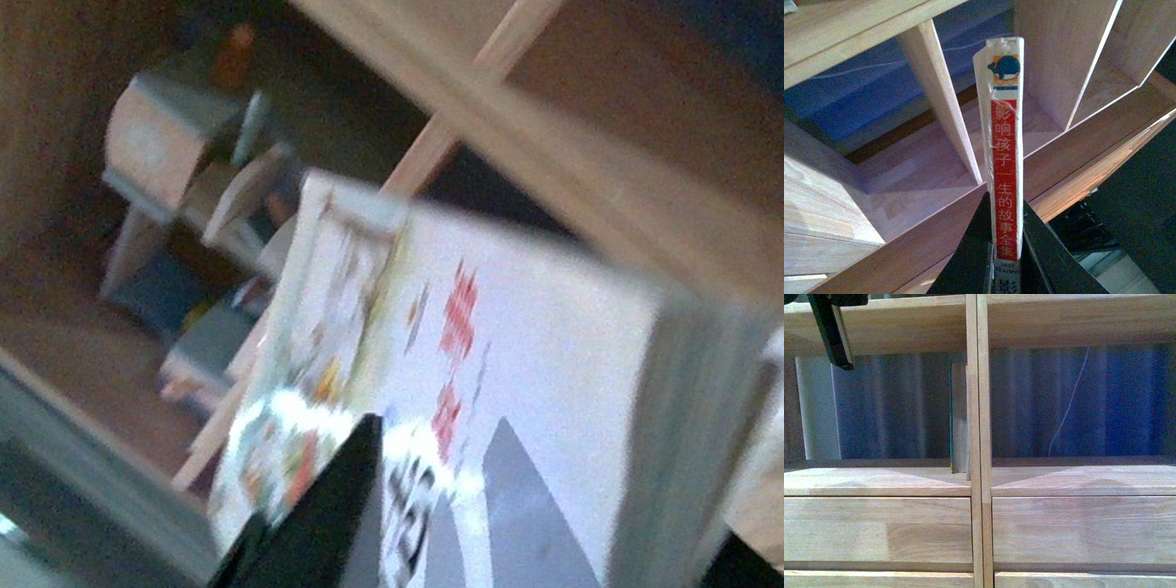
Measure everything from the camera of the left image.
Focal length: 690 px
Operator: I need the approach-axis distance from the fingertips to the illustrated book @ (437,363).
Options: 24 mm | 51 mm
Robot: 24 mm
